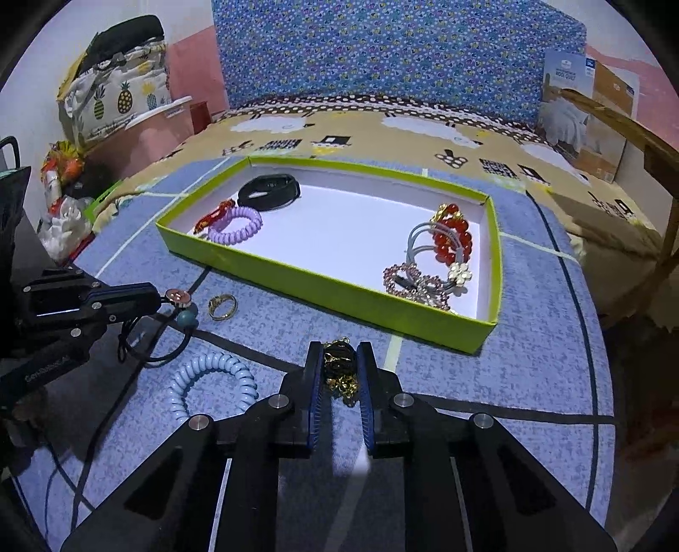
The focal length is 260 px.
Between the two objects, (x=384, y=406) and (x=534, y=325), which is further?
(x=534, y=325)

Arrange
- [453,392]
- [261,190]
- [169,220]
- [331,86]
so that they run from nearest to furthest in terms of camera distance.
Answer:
1. [453,392]
2. [169,220]
3. [261,190]
4. [331,86]

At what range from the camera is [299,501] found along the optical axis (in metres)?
0.09

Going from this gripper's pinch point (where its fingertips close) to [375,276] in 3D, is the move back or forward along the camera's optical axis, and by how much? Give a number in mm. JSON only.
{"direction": "forward", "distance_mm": 52}

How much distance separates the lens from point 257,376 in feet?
0.44

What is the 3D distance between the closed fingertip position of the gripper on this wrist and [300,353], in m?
0.03

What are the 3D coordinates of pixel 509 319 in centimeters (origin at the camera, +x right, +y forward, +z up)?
(11.8, 15.1, -2.3)

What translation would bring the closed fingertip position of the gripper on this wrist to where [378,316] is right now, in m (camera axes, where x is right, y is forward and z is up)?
(0.022, 0.017, 0.019)

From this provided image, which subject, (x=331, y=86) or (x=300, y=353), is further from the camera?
(x=331, y=86)

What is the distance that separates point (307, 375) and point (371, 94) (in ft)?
4.37

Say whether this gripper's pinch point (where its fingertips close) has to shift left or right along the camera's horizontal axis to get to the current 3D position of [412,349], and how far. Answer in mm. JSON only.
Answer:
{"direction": "right", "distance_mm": 42}

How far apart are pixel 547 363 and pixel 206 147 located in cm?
89.9

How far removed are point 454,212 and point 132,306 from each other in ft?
0.81

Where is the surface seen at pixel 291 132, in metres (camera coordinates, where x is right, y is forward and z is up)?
(-0.136, 0.674, 0.453)

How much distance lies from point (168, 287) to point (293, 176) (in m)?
0.17

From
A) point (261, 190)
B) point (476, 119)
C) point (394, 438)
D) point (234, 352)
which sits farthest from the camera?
point (476, 119)

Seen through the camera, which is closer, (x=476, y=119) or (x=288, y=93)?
(x=476, y=119)

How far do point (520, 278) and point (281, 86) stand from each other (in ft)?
4.59

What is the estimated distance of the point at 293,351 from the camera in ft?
0.48

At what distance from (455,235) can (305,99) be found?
126.0 centimetres

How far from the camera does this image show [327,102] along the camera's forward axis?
38.31 inches

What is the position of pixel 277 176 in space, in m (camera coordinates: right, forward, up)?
(-0.065, 0.260, 0.117)

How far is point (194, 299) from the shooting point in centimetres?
17.4

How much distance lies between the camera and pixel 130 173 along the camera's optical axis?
0.76 m

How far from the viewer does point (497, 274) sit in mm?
144

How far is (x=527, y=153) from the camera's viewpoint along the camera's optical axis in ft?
2.08

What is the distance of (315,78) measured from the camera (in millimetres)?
985
